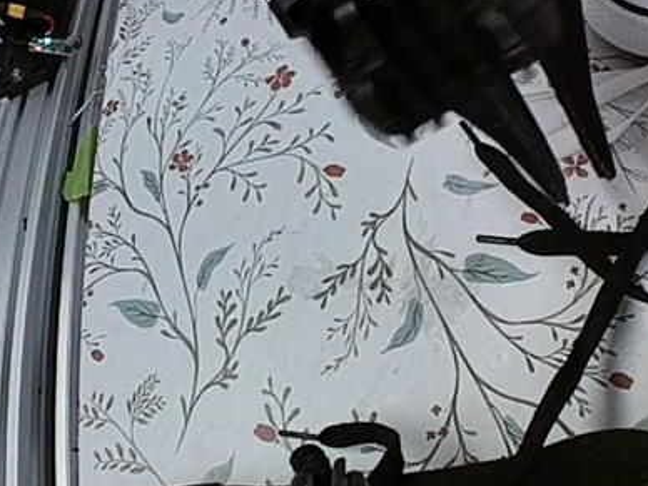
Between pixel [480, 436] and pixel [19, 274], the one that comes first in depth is pixel [480, 436].
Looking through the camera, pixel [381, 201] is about 27 centimetres away.
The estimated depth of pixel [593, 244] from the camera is 23 centimetres.
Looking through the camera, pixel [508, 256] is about 24 centimetres away.
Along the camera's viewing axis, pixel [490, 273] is 24 centimetres out.
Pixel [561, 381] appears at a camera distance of 21 centimetres.
